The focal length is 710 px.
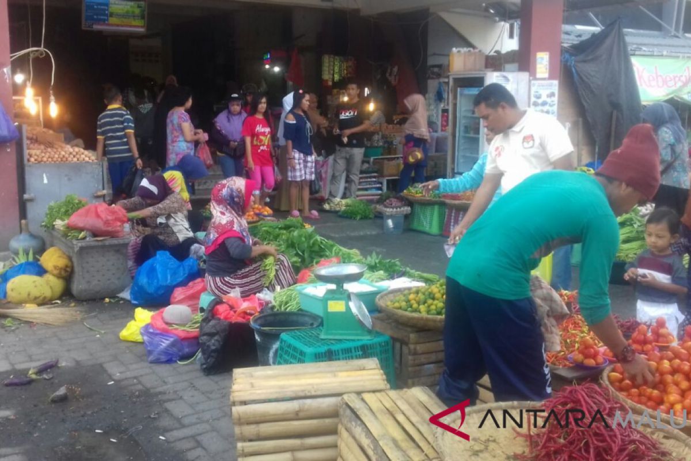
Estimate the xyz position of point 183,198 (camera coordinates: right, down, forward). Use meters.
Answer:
(-1.76, -0.35, 7.68)

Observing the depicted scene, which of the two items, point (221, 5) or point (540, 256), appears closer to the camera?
point (540, 256)

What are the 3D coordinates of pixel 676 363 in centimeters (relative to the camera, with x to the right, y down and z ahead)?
(157, 63, 335)

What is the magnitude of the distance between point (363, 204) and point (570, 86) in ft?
14.3

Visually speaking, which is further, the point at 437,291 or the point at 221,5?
the point at 221,5

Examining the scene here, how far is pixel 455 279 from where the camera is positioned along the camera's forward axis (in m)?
3.14

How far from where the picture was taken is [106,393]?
4.98 metres

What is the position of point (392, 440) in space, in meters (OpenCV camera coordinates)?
(0.18, 0.79, 2.66)

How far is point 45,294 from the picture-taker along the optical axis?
22.6ft

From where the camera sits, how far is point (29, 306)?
6770 mm

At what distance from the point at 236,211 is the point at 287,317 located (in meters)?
1.29

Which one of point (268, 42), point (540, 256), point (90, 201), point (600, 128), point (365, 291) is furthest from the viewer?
point (268, 42)

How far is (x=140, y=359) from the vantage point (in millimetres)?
5602

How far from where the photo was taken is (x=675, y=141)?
25.0 ft

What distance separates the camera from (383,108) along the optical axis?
584 inches

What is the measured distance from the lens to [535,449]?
220 centimetres

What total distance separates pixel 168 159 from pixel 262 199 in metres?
1.62

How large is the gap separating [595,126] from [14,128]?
9.44 metres

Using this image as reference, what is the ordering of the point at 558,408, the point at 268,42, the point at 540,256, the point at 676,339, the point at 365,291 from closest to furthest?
the point at 558,408 < the point at 540,256 < the point at 676,339 < the point at 365,291 < the point at 268,42

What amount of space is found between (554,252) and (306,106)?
19.2 ft

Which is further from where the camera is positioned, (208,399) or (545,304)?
(208,399)

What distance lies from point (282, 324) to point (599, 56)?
9.49m

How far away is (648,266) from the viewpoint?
17.2 feet
